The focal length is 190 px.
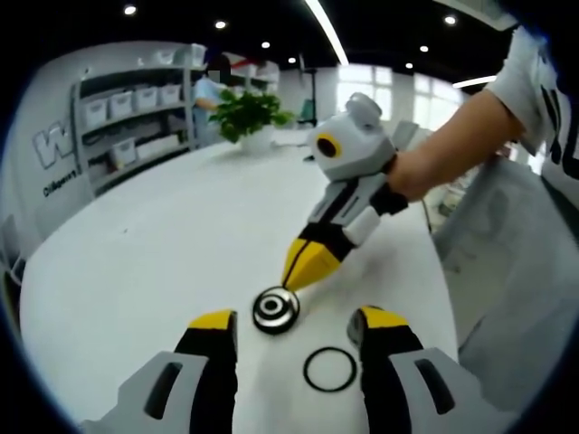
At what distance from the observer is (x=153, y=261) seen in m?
0.231

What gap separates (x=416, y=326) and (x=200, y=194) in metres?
0.492

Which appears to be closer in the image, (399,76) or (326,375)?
(326,375)

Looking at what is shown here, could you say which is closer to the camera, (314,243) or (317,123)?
(314,243)

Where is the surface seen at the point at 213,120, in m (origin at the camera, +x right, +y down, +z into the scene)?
(-0.332, -0.413, 0.651)

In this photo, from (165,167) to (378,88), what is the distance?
477.2 cm

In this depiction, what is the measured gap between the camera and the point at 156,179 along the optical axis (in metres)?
0.610

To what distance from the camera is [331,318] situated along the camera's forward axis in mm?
169

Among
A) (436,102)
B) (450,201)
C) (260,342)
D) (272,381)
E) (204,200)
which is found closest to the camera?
(272,381)

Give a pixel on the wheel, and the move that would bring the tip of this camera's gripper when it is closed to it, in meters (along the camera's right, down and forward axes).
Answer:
(275, 310), offset (-0.021, 0.019, 0.042)

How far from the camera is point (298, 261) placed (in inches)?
6.29

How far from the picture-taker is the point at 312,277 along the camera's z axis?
153 millimetres

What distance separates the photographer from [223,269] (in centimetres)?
22.6

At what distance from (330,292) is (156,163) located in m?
2.705

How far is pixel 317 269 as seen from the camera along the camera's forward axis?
15.2 cm

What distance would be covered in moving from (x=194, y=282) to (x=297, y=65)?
17.285 feet

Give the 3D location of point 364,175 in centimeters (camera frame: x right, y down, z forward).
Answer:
(6.8, -4.6, 17.8)

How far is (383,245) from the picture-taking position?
0.848 ft
